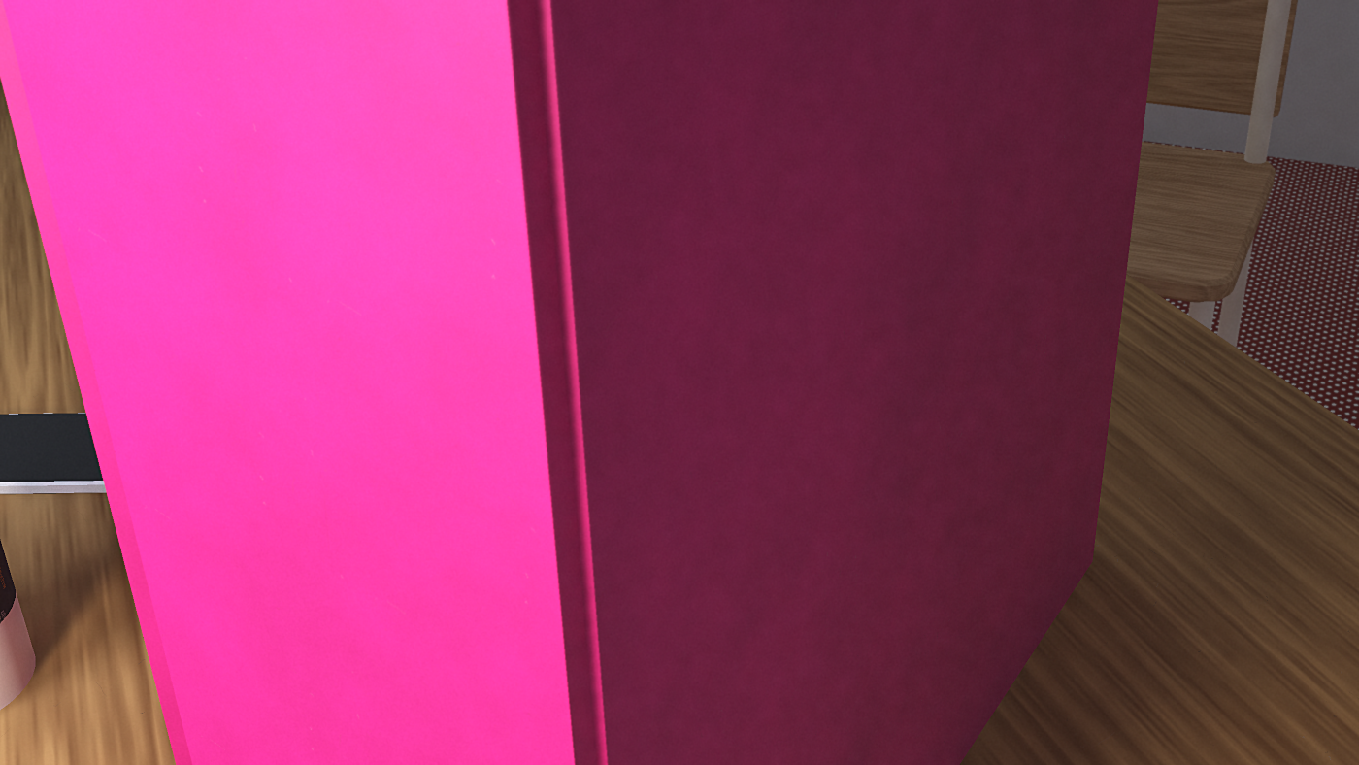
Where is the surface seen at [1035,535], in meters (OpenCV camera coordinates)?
(0.154, 0.066, 0.690)

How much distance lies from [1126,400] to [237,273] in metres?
0.66

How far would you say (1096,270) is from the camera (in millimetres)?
672

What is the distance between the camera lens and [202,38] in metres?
0.34

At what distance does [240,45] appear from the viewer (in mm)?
339

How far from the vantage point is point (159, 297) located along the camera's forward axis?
395 mm

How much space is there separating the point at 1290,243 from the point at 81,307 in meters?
2.88

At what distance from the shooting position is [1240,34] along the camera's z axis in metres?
2.08

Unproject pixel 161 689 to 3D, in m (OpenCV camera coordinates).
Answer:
(-0.160, 0.095, 0.494)

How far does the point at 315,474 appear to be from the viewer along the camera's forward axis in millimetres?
393

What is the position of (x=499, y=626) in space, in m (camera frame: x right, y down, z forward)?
(-0.043, 0.058, 0.380)

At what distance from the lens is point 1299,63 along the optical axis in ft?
10.60

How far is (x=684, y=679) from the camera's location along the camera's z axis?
42.3 centimetres

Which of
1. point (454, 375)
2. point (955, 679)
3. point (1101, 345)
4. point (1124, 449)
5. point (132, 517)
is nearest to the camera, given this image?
point (454, 375)

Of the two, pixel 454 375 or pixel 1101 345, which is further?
pixel 1101 345

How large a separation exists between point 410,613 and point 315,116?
0.425 ft

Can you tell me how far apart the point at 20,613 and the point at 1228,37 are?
1.78 meters

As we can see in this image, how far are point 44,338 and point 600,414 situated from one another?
0.80 metres

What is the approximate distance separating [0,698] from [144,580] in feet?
1.00

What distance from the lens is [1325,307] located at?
275.4 centimetres

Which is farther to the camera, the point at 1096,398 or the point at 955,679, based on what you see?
the point at 1096,398

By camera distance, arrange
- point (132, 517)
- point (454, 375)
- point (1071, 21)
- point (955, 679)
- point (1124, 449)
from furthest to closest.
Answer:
point (1124, 449) → point (955, 679) → point (1071, 21) → point (132, 517) → point (454, 375)
